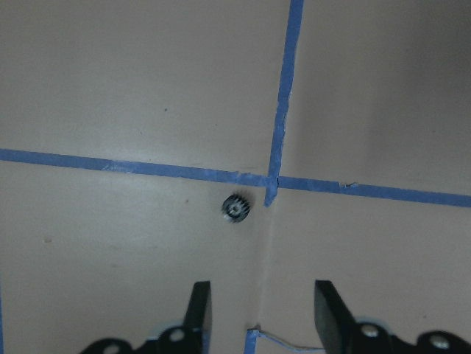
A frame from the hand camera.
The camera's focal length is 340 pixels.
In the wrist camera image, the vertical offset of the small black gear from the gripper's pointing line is 2.1 centimetres up.
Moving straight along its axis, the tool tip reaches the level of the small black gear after 13.1 centimetres.
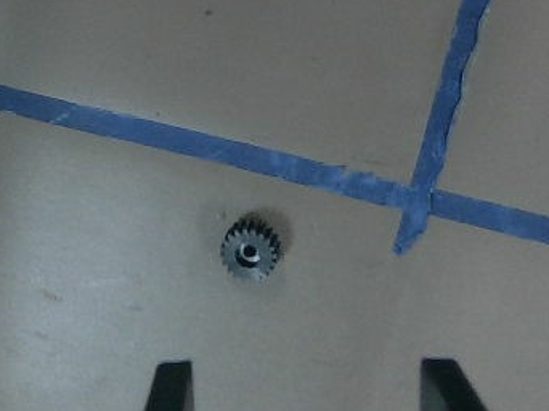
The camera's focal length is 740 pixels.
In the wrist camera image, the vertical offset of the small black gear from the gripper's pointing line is 0.4 centimetres up.
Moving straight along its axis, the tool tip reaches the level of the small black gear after 12.4 centimetres.
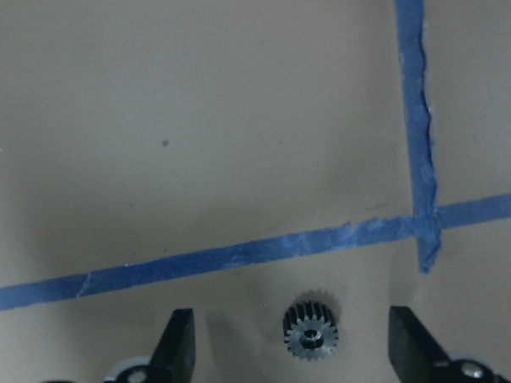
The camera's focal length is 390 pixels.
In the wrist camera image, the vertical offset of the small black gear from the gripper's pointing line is 0.3 centimetres down.
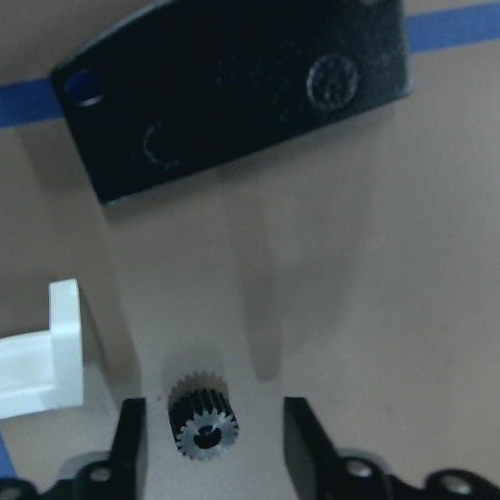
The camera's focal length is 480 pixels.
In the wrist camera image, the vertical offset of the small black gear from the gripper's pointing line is 0.2 centimetres down.
